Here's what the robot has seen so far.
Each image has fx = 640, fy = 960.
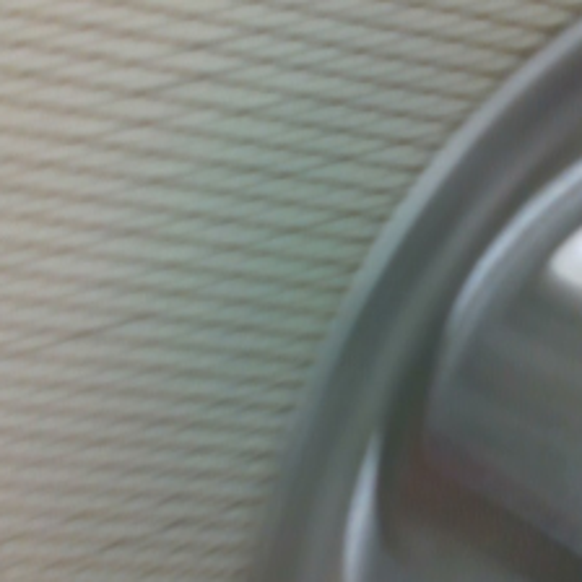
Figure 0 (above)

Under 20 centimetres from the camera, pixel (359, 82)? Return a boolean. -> true
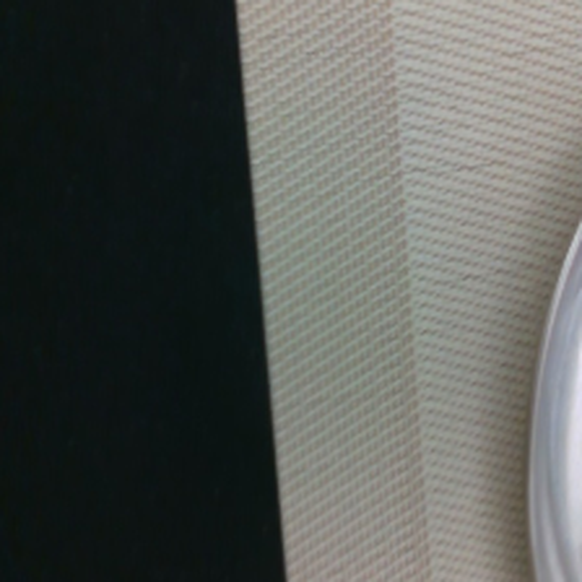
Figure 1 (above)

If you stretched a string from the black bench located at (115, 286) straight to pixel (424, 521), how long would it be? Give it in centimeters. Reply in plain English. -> Measured in 3D, the distance from the black bench located at (115, 286) to pixel (424, 521) is 9.9 centimetres.
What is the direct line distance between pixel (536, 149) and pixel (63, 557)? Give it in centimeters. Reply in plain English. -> The distance of pixel (536, 149) from pixel (63, 557) is about 15.3 centimetres.
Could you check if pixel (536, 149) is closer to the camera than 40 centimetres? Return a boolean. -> true
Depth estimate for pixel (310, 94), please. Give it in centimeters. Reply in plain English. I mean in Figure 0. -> Looking through the camera, pixel (310, 94) is about 9.4 centimetres away.
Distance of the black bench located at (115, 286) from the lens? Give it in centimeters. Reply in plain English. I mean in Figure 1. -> In camera coordinates, the black bench located at (115, 286) has a depth of 17.6 centimetres.
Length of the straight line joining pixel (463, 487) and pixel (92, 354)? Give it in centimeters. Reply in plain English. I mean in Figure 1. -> Pixel (463, 487) and pixel (92, 354) are 10.9 centimetres apart.
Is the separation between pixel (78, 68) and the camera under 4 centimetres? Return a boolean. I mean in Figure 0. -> false
